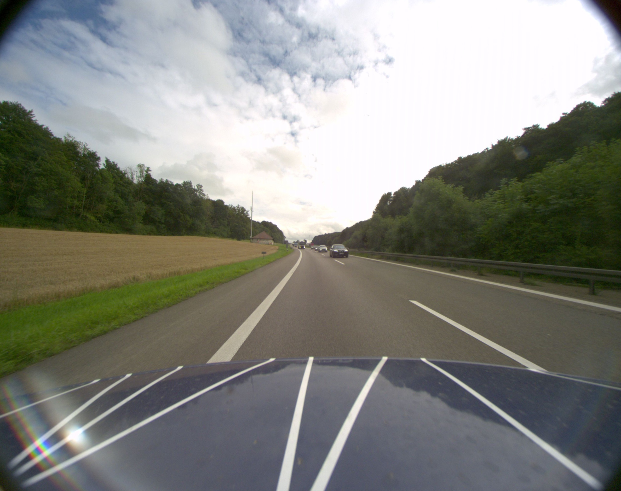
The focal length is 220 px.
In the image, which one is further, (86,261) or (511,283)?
(86,261)

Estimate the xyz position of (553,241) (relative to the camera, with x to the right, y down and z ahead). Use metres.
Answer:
(10.38, -0.26, 9.36)

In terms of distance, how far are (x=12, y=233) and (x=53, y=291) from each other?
3701 cm

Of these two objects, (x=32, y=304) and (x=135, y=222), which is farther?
(x=135, y=222)

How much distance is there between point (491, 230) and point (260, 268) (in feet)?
48.3

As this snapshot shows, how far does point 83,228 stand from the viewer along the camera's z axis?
5475 cm

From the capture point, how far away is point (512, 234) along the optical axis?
424 inches

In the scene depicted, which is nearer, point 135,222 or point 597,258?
point 597,258

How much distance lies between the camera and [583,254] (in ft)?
28.0

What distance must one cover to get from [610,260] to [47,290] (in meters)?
21.9

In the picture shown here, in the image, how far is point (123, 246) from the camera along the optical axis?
30.2m

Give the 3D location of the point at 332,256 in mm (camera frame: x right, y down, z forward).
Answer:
(2886, 1213, 30329)

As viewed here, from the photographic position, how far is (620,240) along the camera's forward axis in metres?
7.59

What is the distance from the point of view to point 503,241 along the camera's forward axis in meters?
11.3

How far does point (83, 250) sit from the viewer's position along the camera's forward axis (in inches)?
880

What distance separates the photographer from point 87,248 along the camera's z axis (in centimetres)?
2388

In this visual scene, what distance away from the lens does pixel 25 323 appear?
19.0 feet

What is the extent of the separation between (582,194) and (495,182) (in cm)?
7051

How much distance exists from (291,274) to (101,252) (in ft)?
72.1

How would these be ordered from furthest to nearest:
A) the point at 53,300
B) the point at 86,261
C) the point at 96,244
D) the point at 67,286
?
1. the point at 96,244
2. the point at 86,261
3. the point at 67,286
4. the point at 53,300

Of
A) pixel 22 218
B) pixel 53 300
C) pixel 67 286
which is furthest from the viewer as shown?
pixel 22 218

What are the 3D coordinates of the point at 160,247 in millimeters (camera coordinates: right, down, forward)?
(-24886, -144, 35913)

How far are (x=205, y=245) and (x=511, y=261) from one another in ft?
187
